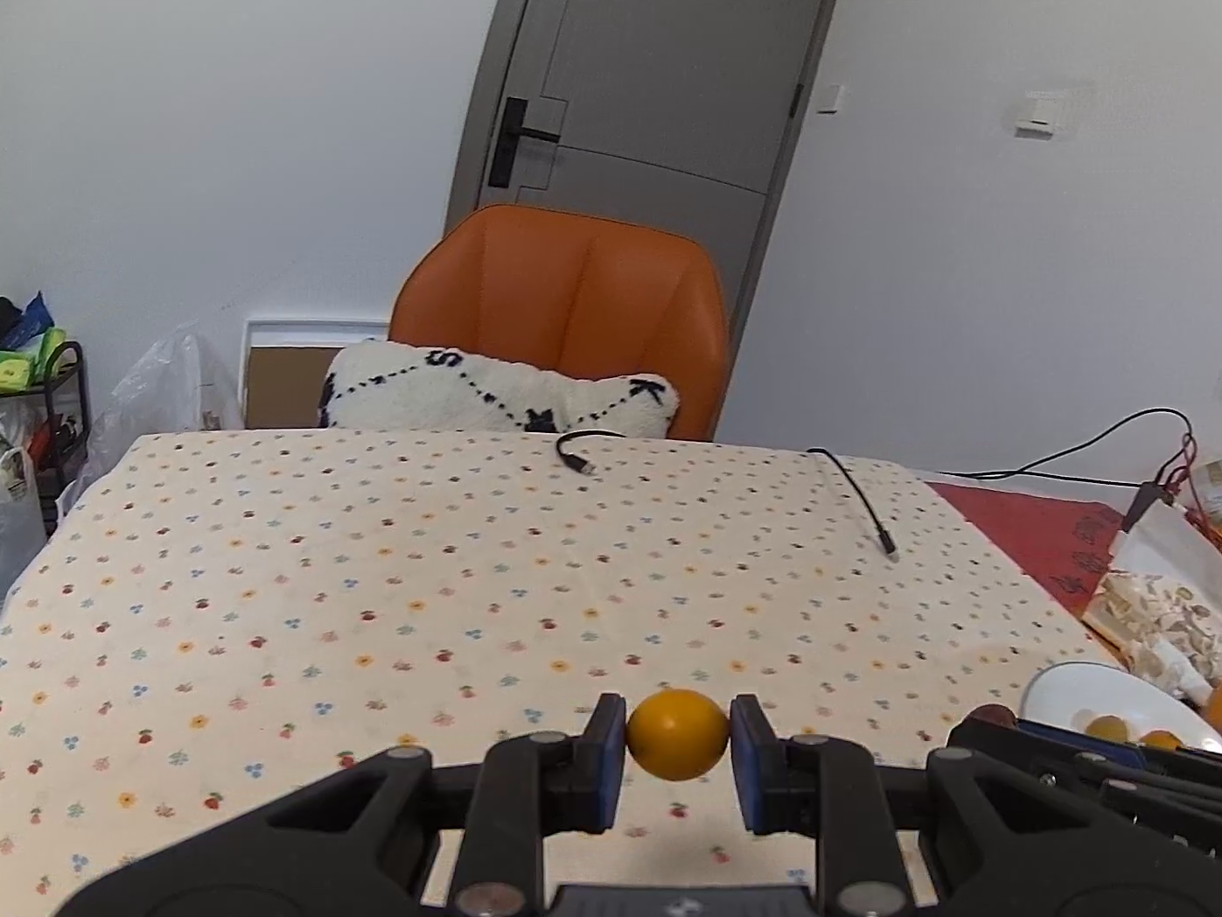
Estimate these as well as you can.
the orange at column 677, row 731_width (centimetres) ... 2
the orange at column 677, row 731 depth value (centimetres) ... 14
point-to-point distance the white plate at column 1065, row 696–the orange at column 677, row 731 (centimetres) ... 28
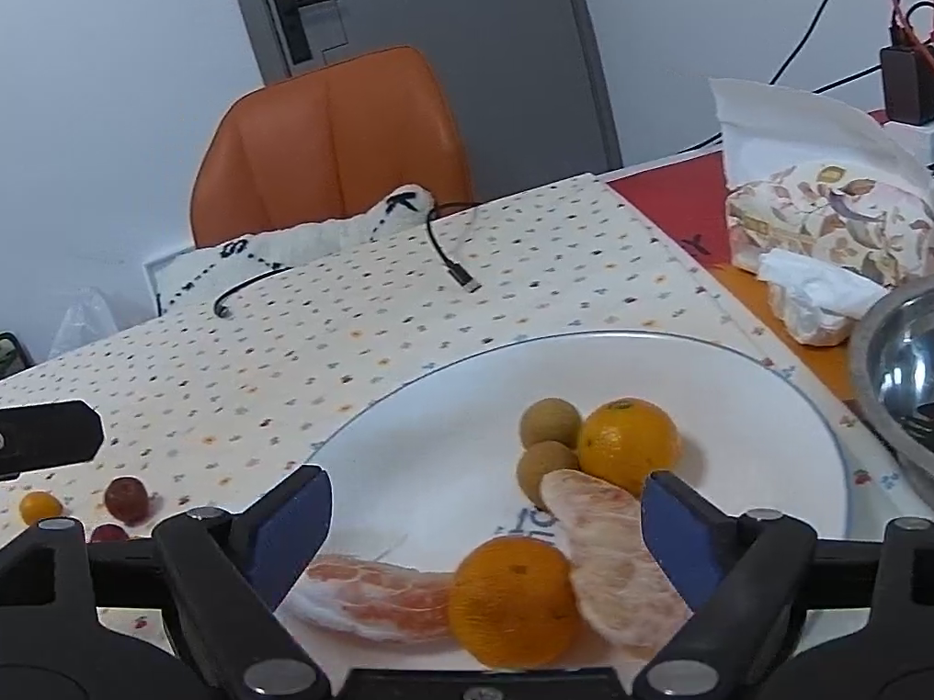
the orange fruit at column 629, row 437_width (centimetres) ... 4
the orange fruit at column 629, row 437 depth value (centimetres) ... 24
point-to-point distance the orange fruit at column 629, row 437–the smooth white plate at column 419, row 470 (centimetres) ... 10
